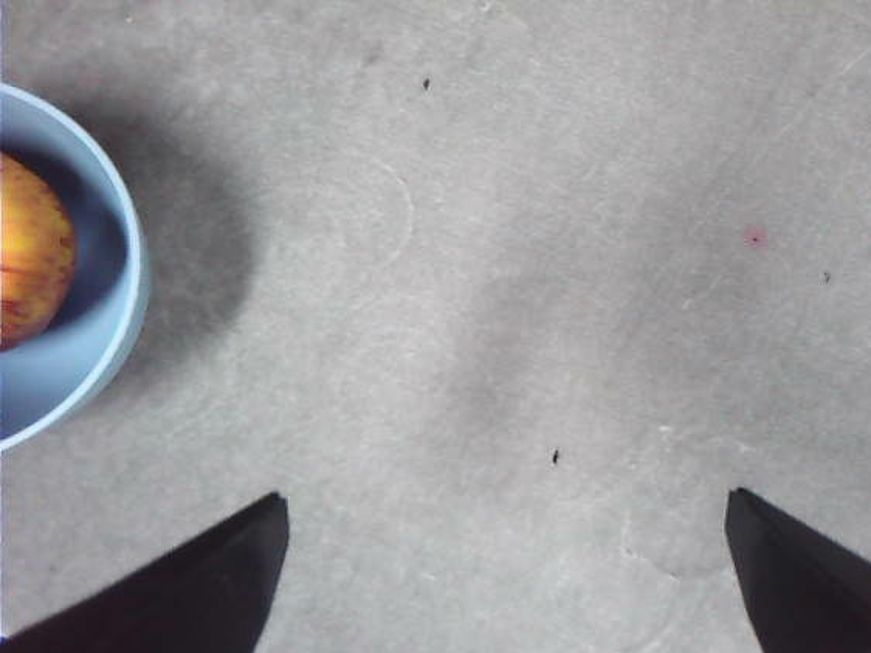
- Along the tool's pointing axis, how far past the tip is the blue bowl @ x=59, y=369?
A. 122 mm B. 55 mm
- A
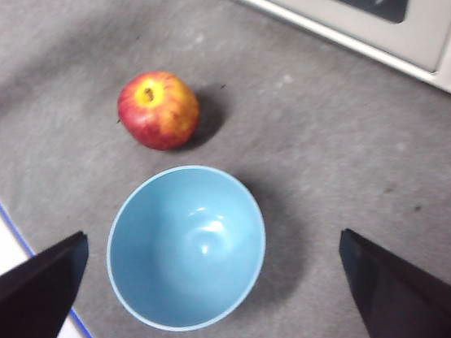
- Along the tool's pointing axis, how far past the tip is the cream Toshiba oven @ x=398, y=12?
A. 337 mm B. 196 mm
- B
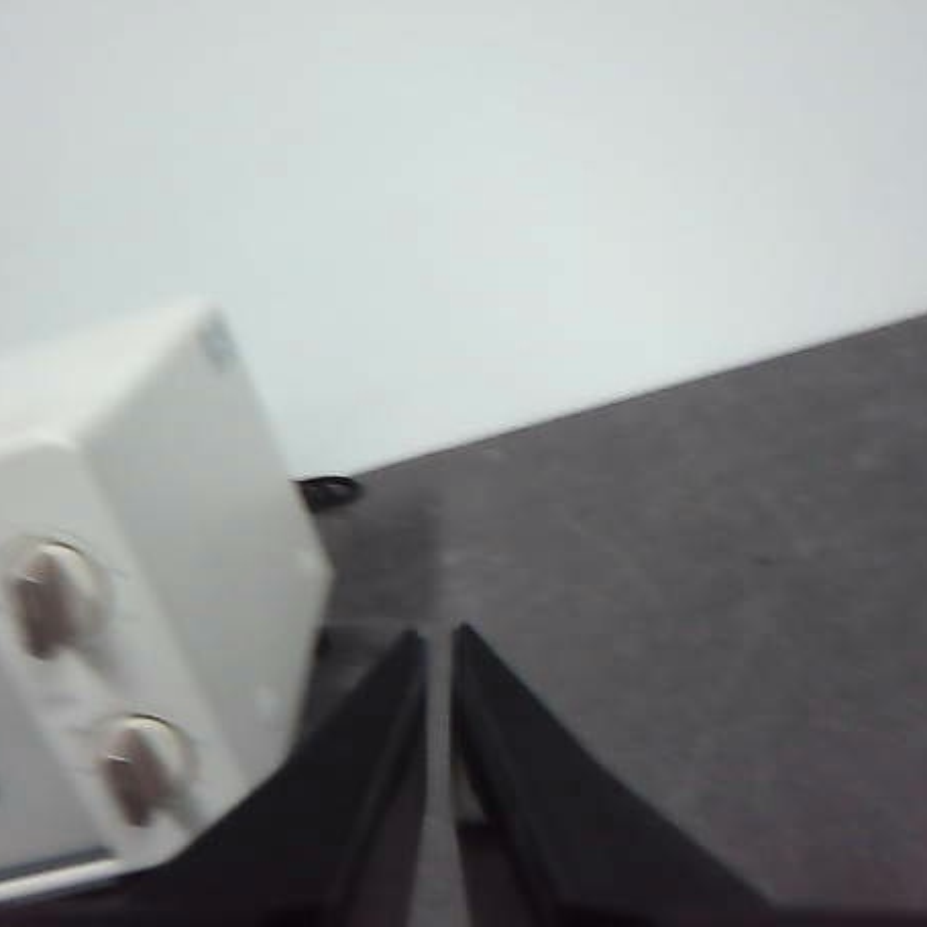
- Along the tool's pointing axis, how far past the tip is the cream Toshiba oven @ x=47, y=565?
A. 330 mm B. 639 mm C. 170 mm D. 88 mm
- C
